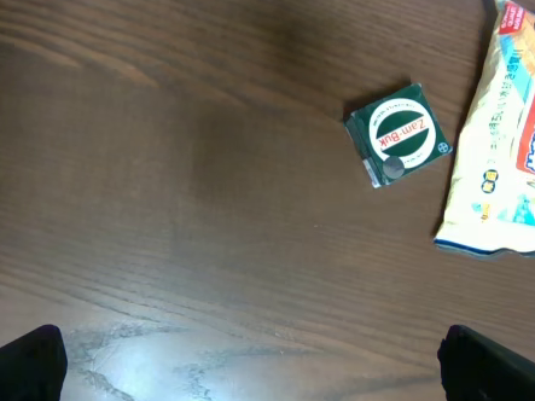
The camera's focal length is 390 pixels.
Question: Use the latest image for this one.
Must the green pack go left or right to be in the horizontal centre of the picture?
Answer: left

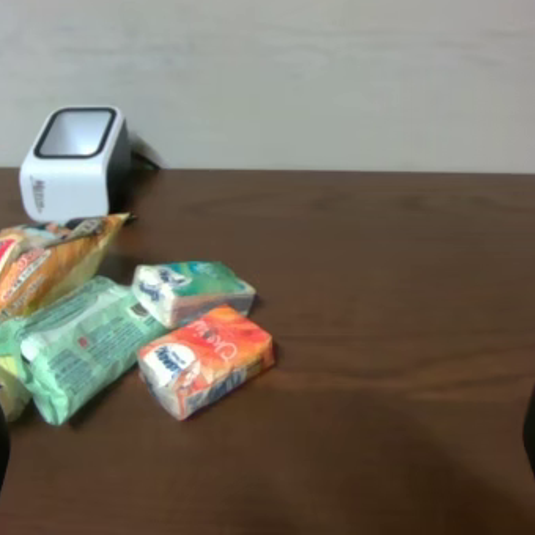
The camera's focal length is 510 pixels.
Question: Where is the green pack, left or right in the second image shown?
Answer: left

